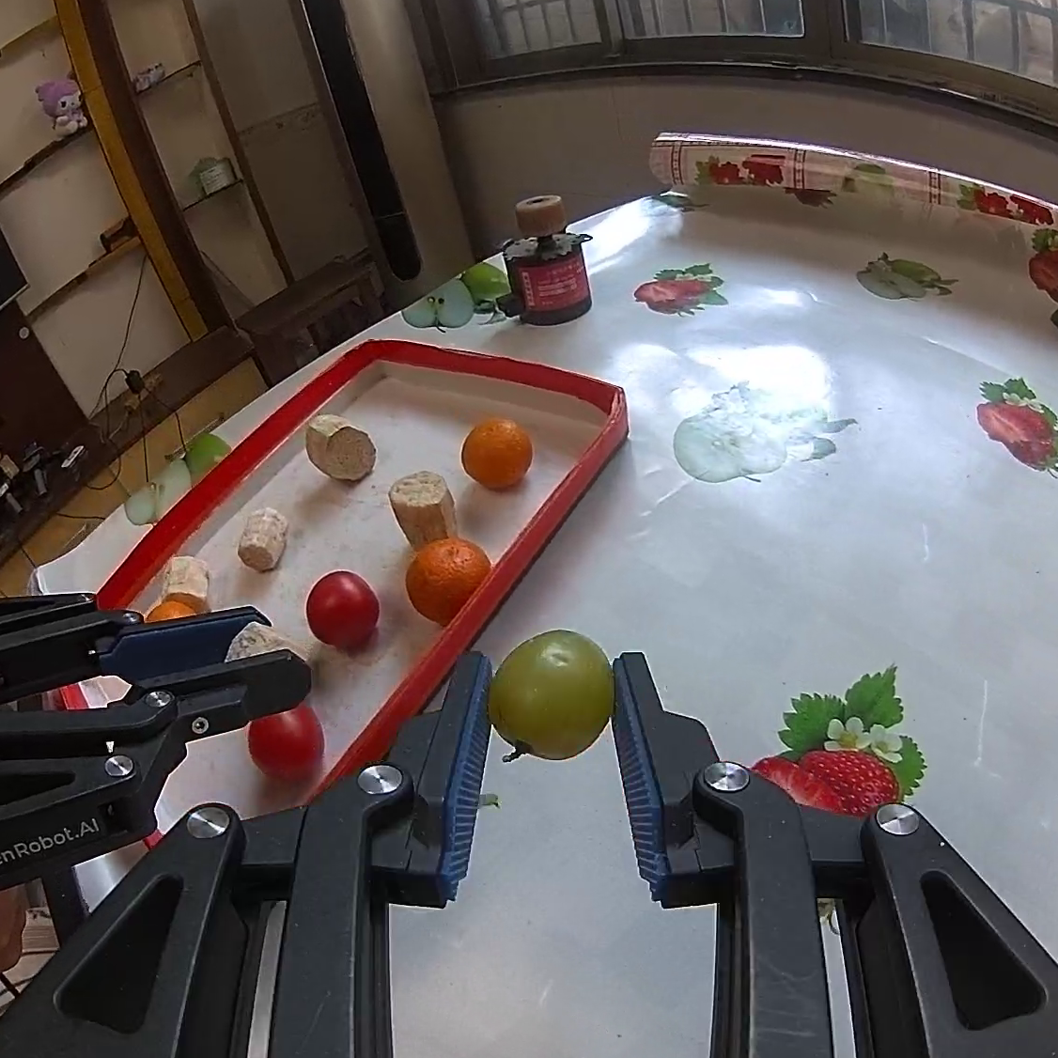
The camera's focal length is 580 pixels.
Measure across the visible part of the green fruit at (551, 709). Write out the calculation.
True size ≈ 2.7 cm
Edge pixels: (551, 631), (551, 758)
Size in the image = 758 - 631 = 127 px
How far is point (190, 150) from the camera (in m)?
1.384
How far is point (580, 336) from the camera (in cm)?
39.1
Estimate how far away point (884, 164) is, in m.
0.359
